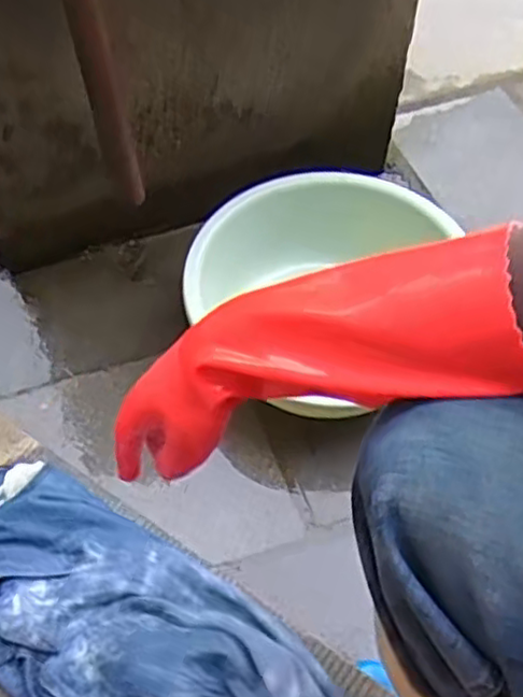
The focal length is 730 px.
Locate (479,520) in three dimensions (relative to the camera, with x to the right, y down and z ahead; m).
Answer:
(0.105, 0.084, 0.356)

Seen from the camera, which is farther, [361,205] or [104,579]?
[361,205]

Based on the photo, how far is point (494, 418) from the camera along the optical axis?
0.369 m

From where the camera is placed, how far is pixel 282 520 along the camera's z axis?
2.816 feet

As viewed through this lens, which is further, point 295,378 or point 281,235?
point 281,235

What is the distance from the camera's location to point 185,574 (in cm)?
69.7

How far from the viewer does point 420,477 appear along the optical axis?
0.367 m

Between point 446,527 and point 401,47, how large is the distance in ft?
2.748

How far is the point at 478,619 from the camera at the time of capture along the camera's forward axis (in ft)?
1.217

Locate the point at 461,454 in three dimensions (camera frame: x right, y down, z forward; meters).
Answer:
(0.097, 0.053, 0.363)

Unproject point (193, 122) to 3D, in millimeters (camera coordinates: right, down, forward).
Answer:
(-90, -287, 985)

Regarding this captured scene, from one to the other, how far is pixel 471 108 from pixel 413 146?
16.3 centimetres

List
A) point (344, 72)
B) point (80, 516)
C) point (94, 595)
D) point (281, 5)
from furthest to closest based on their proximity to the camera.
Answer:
point (344, 72)
point (281, 5)
point (80, 516)
point (94, 595)

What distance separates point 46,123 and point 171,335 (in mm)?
335

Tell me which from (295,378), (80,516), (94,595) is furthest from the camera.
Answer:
(80,516)

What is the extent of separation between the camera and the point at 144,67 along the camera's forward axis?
89.8 cm

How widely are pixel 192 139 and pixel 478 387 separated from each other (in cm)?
72.5

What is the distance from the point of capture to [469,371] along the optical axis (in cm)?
37.8

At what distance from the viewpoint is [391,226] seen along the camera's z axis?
983mm

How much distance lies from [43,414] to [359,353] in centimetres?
59.5

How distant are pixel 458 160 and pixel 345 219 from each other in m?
0.352

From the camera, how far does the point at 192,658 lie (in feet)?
1.900
